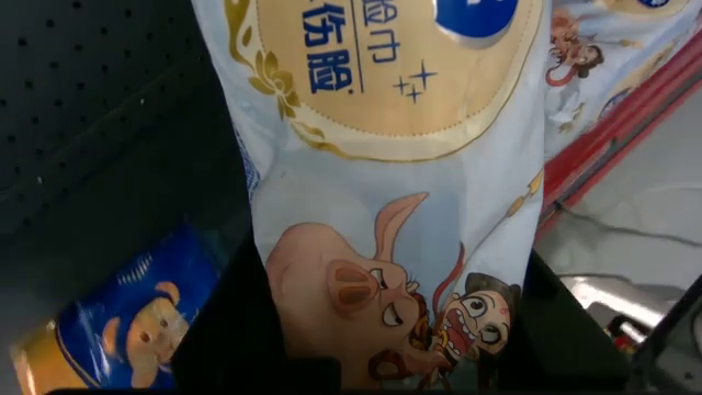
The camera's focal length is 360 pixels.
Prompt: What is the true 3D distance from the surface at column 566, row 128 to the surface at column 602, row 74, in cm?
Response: About 3.6 centimetres.

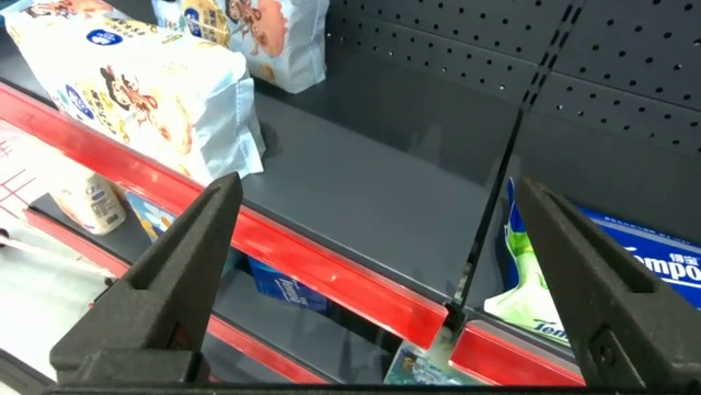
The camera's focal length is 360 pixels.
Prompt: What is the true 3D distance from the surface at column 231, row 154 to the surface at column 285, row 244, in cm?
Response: About 9.0 centimetres.

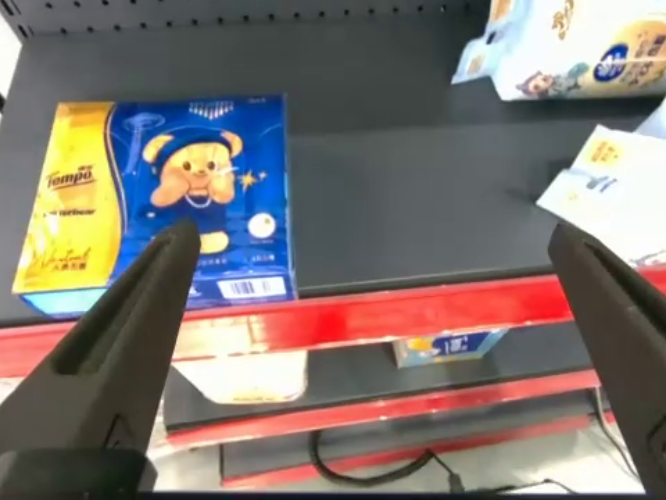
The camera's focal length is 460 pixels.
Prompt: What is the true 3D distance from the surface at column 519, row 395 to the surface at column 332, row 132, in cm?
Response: About 55.4 centimetres.

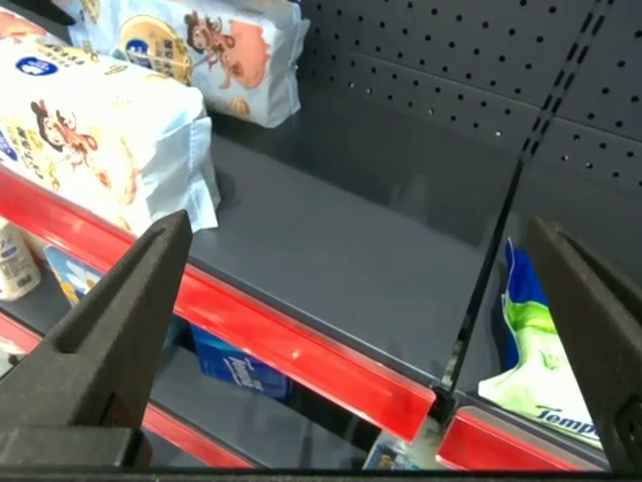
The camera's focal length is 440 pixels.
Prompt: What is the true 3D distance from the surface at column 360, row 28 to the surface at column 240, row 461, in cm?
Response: About 58.0 centimetres.

